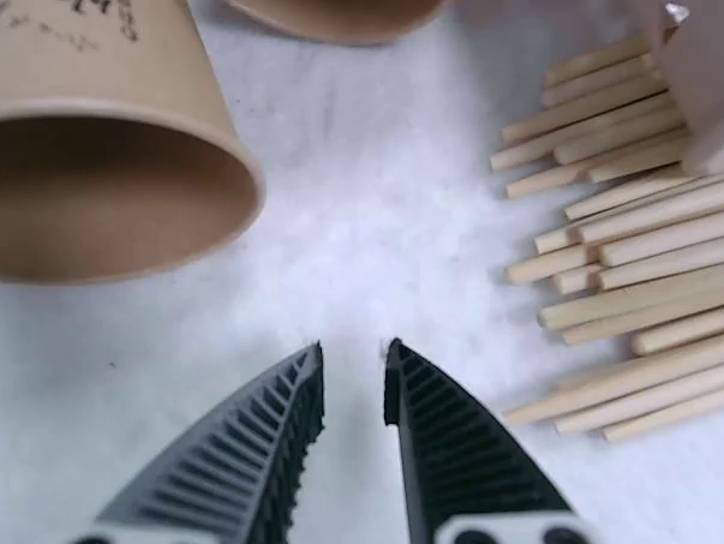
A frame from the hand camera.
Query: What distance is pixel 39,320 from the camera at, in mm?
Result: 156 mm
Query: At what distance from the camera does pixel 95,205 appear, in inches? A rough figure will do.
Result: 6 in
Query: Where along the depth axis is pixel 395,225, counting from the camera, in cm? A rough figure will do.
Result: 15 cm
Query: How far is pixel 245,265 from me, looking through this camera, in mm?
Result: 151 mm
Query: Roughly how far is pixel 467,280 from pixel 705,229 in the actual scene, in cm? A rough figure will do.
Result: 6 cm
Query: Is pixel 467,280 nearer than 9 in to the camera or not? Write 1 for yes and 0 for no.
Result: 1
